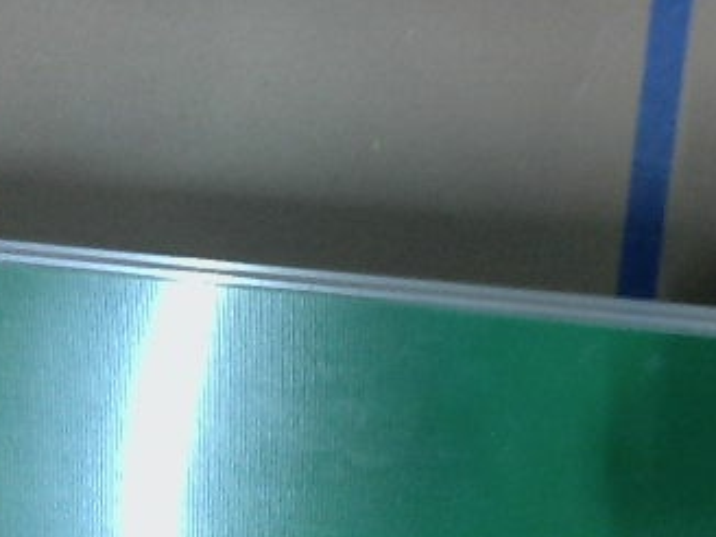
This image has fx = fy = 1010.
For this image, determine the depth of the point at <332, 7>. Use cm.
Approx. 26.7 cm
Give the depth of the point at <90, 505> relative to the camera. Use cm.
Approx. 22.9 cm
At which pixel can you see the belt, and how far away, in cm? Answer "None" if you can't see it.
<88, 509>, 23.0 cm
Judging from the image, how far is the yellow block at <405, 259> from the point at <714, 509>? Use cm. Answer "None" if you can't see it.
None
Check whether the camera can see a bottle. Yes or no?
No
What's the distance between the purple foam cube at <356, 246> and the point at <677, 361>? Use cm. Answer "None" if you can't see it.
None
